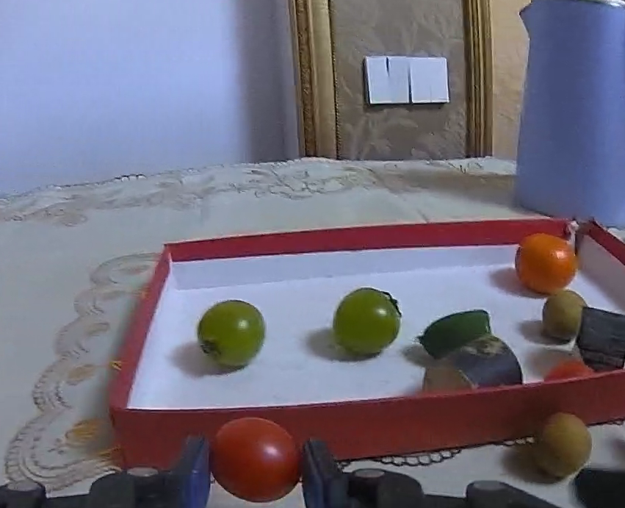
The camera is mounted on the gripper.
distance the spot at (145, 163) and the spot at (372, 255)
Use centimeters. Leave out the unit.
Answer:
72.3
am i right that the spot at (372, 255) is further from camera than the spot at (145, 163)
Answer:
no
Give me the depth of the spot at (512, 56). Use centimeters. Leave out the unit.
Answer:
109.5
